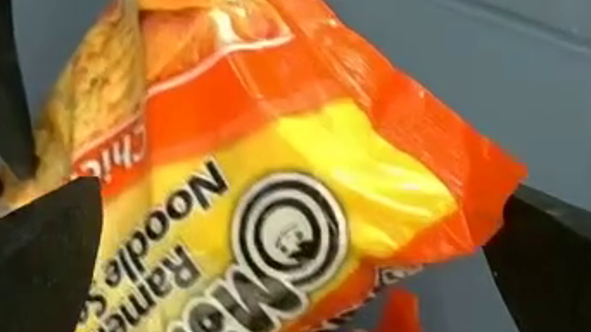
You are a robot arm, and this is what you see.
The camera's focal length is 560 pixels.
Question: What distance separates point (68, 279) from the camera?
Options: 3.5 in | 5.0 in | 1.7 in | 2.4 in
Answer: 3.5 in

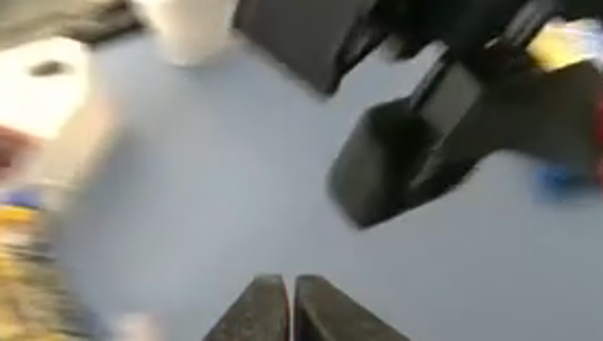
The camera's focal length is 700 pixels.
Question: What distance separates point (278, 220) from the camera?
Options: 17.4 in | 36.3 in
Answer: 17.4 in

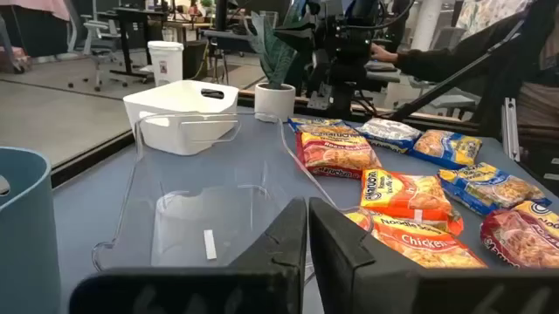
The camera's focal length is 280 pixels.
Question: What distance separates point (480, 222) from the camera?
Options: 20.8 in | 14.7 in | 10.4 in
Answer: 14.7 in

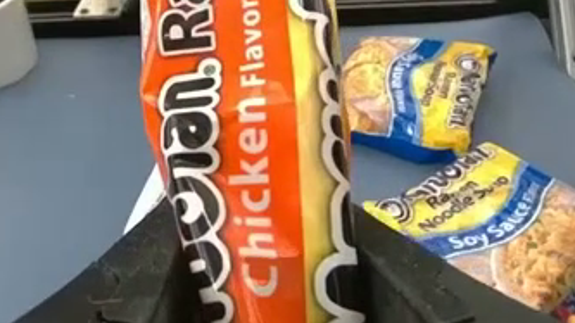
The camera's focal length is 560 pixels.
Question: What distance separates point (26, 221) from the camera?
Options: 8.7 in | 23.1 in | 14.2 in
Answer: 14.2 in

